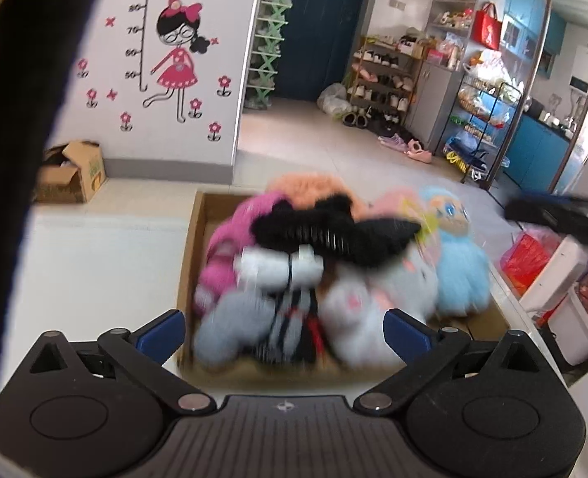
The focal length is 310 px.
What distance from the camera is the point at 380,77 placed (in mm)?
2438

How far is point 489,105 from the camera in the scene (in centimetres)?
175.9

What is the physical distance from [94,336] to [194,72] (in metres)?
1.12

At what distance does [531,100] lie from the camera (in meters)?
2.26

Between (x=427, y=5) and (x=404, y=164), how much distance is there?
1811 mm

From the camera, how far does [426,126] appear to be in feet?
7.63

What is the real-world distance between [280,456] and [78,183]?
1.30 meters

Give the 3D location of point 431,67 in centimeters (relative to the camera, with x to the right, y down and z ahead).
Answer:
(121.0, -148.7, 217.7)

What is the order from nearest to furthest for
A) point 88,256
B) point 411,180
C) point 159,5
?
point 88,256 < point 159,5 < point 411,180

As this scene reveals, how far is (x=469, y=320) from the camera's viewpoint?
31.2 centimetres

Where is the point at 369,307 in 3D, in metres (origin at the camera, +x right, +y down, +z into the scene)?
(0.057, 0.052, 0.223)

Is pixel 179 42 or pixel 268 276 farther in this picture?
pixel 179 42

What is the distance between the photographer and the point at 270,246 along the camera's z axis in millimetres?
250

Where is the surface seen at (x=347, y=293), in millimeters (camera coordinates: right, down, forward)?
(38, 39, 214)

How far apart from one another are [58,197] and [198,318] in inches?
47.76

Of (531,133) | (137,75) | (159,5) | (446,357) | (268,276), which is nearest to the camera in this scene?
(446,357)

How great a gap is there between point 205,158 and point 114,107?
1.579 feet

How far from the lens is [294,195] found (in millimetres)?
322

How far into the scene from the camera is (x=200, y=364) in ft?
0.69

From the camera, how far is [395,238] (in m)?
0.22

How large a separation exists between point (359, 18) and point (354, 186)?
2.00 m

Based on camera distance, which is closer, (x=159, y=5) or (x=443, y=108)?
(x=159, y=5)

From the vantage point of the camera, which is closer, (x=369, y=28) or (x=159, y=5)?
(x=159, y=5)
